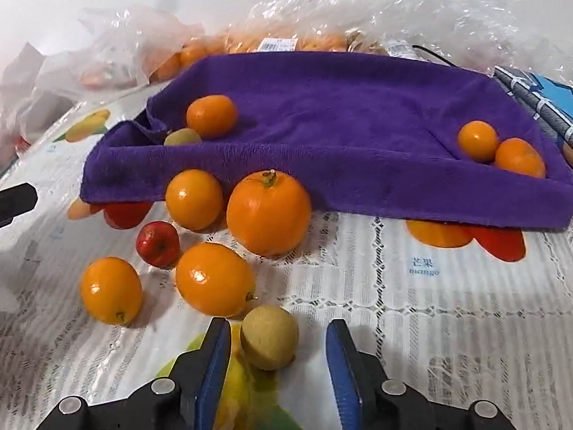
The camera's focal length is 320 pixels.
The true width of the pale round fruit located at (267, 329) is 0.9 in.
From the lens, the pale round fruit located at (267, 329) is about 4.6 in away.
